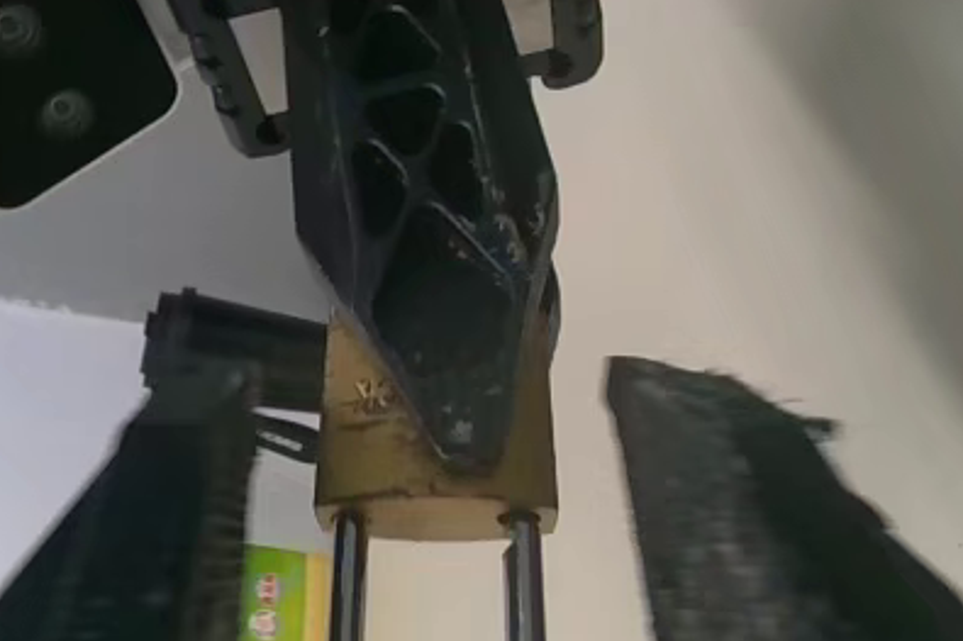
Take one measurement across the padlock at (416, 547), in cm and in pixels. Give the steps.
Real size ~ 2.2 cm
Edge pixels: (335, 547), (540, 547)
Size in the image = 540 - 335 = 205 px
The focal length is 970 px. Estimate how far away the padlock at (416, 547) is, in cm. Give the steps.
Depth = focal length * real size / size in the image = 970 * 2.2 / 205 = 10.4 cm
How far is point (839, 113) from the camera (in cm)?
24.9
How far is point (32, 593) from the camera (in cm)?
6.8
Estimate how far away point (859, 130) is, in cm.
24.0
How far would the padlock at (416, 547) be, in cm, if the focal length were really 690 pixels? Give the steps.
Depth = focal length * real size / size in the image = 690 * 2.2 / 205 = 7.4 cm
